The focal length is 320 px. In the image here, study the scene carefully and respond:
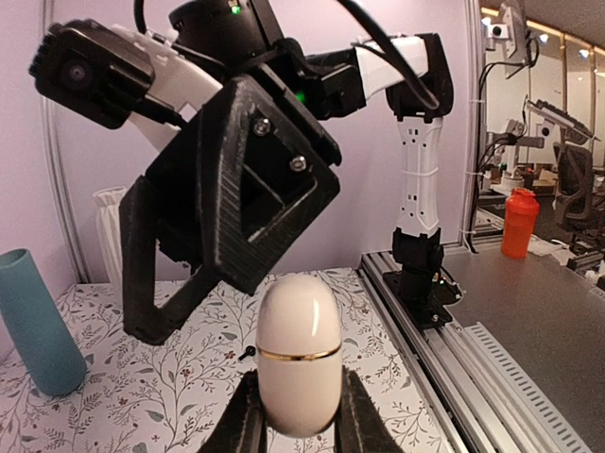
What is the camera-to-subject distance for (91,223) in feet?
2.249

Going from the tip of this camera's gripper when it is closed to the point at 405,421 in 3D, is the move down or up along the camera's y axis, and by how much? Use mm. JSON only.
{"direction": "down", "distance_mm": 190}

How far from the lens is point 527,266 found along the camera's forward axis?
646 mm

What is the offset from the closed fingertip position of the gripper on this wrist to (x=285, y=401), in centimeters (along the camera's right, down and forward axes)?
(-0.4, -1.0, -2.6)

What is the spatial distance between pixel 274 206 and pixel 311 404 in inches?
3.24

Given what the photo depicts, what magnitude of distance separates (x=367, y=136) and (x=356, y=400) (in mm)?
683

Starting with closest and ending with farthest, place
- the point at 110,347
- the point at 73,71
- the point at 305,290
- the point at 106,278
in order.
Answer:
the point at 305,290 → the point at 73,71 → the point at 110,347 → the point at 106,278

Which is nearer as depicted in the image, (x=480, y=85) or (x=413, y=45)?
(x=413, y=45)

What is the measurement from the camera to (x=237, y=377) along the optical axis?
41.8 cm

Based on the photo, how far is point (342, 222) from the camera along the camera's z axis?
2.485ft

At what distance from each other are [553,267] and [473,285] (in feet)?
0.863

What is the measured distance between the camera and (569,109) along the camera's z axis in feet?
10.530

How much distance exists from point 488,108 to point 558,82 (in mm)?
4210

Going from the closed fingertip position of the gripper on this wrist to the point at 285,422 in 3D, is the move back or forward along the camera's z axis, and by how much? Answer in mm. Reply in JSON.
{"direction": "back", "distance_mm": 26}

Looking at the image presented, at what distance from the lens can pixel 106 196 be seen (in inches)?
20.29

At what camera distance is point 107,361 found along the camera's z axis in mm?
431

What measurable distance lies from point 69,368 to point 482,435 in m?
0.557

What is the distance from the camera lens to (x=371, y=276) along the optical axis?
27.74 inches

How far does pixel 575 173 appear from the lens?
5.932 ft

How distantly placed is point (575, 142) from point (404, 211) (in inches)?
92.36

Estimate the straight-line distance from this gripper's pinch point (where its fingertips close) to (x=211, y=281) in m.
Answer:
0.063

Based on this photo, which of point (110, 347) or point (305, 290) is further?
point (110, 347)

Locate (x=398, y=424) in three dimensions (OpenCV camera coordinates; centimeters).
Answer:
(11.9, 24.3, 32.4)

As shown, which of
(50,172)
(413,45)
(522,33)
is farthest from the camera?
(50,172)

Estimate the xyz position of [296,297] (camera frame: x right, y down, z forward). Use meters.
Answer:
(-0.001, 0.018, 0.077)

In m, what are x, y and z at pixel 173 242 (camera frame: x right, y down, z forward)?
(-0.060, 0.009, 0.146)
